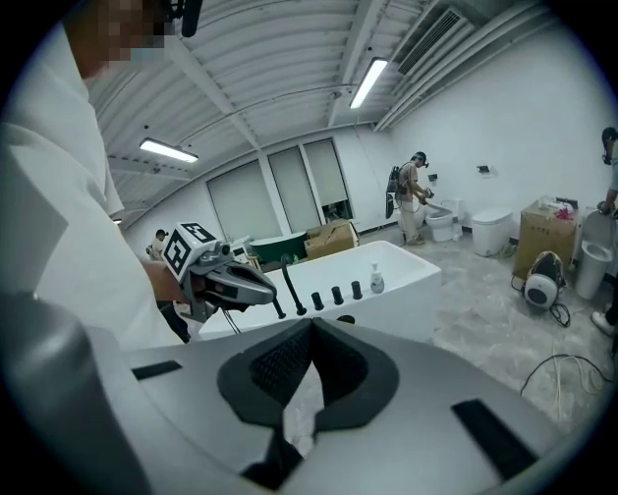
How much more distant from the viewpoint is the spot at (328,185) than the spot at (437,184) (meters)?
1.24
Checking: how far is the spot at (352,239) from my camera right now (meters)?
2.21
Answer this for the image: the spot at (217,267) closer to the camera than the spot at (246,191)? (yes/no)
yes
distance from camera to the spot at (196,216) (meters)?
3.46
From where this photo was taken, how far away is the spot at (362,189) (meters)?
3.47
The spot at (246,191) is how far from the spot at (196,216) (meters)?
1.57
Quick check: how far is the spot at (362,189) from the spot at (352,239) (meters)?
1.96
